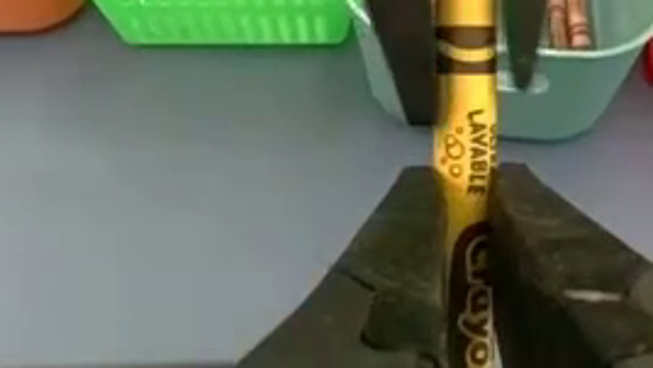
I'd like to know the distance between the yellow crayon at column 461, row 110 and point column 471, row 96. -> The distance is about 0.2 cm.
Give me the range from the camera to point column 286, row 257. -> That's 26.6 cm.
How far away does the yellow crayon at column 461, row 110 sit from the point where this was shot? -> About 10.1 cm.
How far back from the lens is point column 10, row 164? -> 29.4 cm.
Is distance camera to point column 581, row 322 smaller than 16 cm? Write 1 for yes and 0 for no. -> 1
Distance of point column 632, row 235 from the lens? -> That's 26.2 cm.
